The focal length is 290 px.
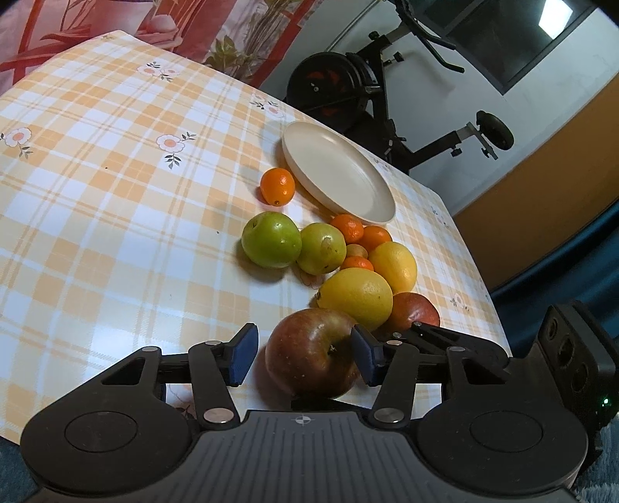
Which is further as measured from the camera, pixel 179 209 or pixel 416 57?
pixel 416 57

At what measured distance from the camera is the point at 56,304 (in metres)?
0.128

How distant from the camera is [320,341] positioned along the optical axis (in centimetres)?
15.0

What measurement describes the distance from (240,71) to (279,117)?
22.67 inches

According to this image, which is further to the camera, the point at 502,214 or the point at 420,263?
the point at 502,214

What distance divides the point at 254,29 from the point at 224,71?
0.169 metres

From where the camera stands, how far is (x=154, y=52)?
0.336 m

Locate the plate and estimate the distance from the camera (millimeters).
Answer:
[337, 178], 399 millimeters

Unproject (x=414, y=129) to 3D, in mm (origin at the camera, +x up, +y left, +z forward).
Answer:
(720, -603, 1365)

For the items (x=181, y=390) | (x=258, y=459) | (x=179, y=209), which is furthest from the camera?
(x=179, y=209)

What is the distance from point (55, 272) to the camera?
0.135 metres

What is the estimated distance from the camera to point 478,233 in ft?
2.883

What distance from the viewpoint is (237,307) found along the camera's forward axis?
0.208m

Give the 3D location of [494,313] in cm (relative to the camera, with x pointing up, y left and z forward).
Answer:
(-11.2, -41.8, 52.5)

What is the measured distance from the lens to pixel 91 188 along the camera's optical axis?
17.8 centimetres

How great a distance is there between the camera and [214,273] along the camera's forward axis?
0.693 ft

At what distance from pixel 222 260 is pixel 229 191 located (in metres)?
0.082

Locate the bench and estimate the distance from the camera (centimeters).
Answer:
[97,201], 17.7 centimeters

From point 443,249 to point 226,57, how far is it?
801 millimetres
